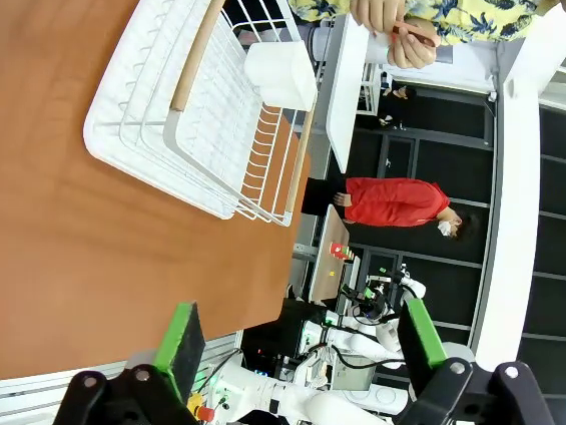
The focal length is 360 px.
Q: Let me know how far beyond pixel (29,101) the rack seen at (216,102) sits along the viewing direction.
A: By about 34.7 cm.
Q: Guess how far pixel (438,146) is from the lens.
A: It's roughly 517.5 cm from the lens.
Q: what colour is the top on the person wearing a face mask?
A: it's red.
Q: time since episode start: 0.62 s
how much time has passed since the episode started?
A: 0.62 s
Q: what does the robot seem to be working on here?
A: handling dishes at a drying rack
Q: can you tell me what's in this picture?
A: a sideways view of a white wire dish rack with a white cup-like item in it on a brown table, with black and green gripper fingers in front and people and robot arms in the background.
